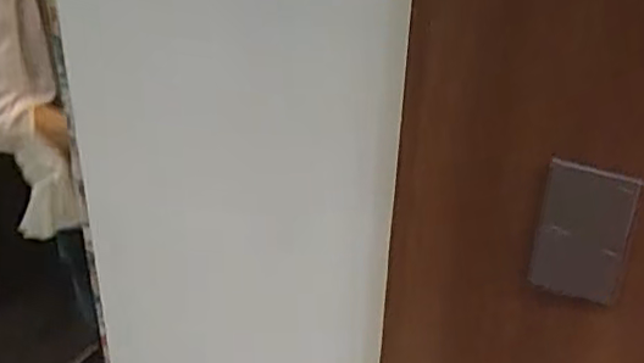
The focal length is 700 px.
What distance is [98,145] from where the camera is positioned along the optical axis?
3.882 ft

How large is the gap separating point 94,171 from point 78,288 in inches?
16.25

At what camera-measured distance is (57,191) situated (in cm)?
126.1

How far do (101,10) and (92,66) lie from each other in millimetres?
142

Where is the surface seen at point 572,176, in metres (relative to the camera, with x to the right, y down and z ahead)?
(0.213, -0.005, 0.577)

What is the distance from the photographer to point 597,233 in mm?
567

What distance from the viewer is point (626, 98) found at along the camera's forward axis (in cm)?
54.7

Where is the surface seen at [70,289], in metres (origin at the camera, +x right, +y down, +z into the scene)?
(-0.515, 0.233, 1.556)

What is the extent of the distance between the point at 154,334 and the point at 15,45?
55.3cm

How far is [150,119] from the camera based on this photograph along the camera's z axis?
3.517 feet

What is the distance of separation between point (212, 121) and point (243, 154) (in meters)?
0.069

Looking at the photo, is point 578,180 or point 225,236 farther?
point 225,236

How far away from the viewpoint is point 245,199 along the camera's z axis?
3.759 ft

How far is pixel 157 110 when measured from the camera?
1041 mm

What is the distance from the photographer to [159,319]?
1.382 meters

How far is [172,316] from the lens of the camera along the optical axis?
1.364 metres

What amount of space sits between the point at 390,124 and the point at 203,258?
43.0cm

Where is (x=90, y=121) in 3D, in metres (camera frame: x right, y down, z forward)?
(-0.340, -0.084, 1.151)

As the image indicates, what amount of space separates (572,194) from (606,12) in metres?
0.153
